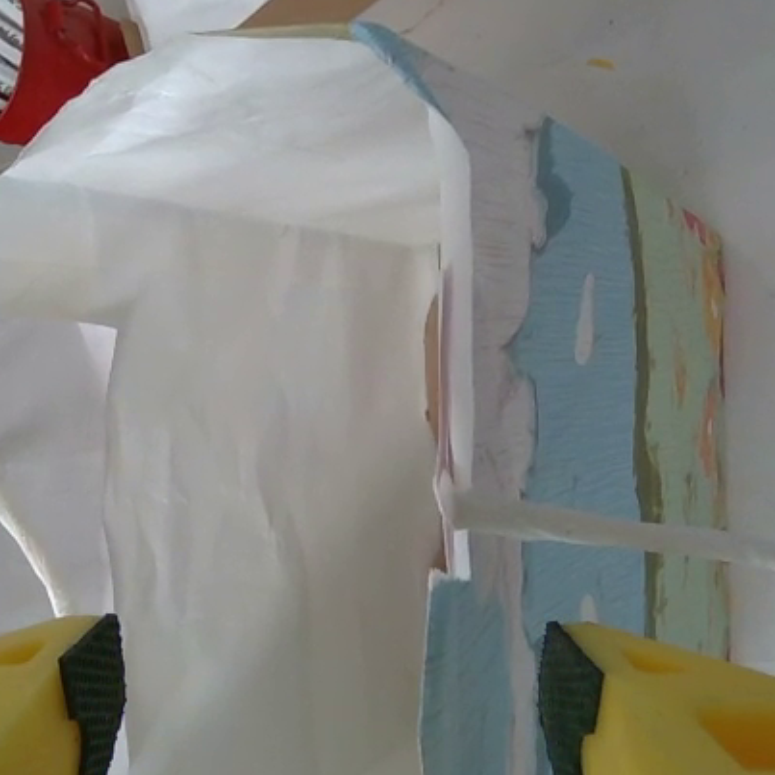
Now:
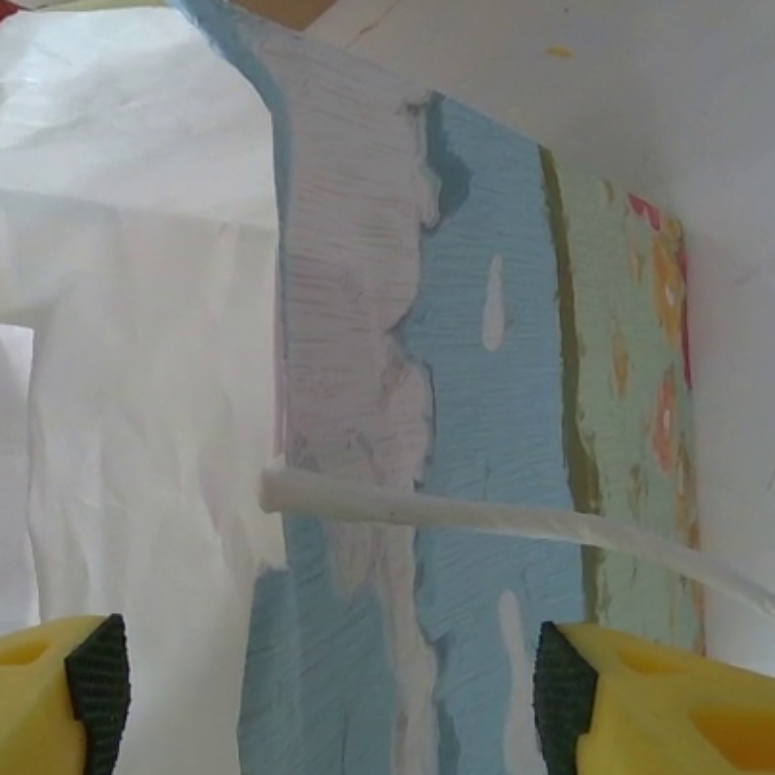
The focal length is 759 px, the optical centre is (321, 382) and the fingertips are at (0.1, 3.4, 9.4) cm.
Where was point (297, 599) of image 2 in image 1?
[457, 607]
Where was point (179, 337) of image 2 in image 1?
[245, 338]
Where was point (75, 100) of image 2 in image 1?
[203, 113]
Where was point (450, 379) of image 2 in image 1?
[549, 393]
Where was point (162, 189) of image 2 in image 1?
[244, 194]
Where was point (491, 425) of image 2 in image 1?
[581, 437]
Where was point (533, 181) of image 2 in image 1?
[617, 201]
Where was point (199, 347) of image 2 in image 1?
[262, 347]
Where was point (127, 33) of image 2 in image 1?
[287, 58]
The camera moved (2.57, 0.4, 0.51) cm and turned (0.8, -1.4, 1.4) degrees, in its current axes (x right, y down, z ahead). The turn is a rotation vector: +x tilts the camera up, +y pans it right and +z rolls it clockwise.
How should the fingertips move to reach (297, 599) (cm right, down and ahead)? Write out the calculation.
Same point in image 1: (457, 607)
Lens distortion: small
With the camera's turn undone = (457, 607) rotated by (-0.8, 1.4, -1.4) degrees = (482, 616)
Disparity in x = 482 - 297 = 185 px
Pixels from centre = 482 - 321 = 161 px
Depth = (focal length * move right - pixels from centre * move ahead) / disparity = (759 * 2.57 - 161 * 0.51) / 185 = (1950.63 - 82.11) / 185 = 1868.52 / 185 = 10.1 cm
Right of the camera = (x - centre x) * depth / focal length = (297 - 321) * 10.1 / 759 = -0.3 cm
Down from the camera = (y - centre y) * depth / focal length = (599 - 382) * 10.1 / 759 = 2.9 cm
Offset = (right, down, depth) - fingertips = (-0.3, 2.9, 10.1) - (0.1, 3.4, 9.4) = (-0.4, -0.5, 0.7) cm
If I closed now, would that point be between the fingertips? maybe
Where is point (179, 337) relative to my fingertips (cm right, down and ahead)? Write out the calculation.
Same point in image 1: (245, 338)
Lens distortion: small
With the camera's turn undone = (245, 338) rotated by (-0.8, 1.4, -1.4) degrees = (263, 350)
Disparity in x = 263 - 179 = 84 px
Pixels from centre = 263 - 321 = -58 px
Depth = (focal length * move right - pixels from centre * move ahead) / disparity = (759 * 2.57 - (-58) * 0.51) / 84 = (1950.63 - (-29.58)) / 84 = 1980.21 / 84 = 23.6 cm
Right of the camera = (x - centre x) * depth / focal length = (179 - 321) * 23.6 / 759 = -4.4 cm
Down from the camera = (y - centre y) * depth / focal length = (337 - 382) * 23.6 / 759 = -1.4 cm
Offset = (right, down, depth) - fingertips = (-4.4, -1.4, 23.6) - (0.1, 3.4, 9.4) = (-4.5, -4.8, 14.2) cm
If I closed now, would that point be between the fingertips? no
